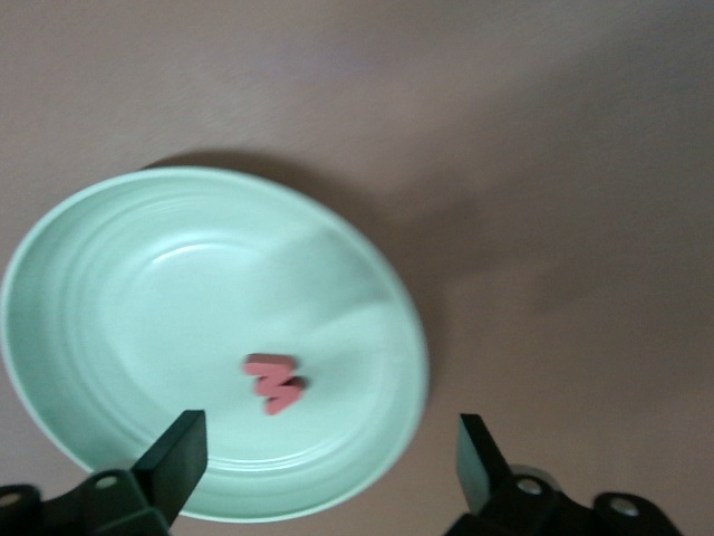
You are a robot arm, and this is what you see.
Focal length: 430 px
Sideways and up-down adjustment to point the claw at the green plate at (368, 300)? Use cm. No need to be exact.
1 cm right and 5 cm up
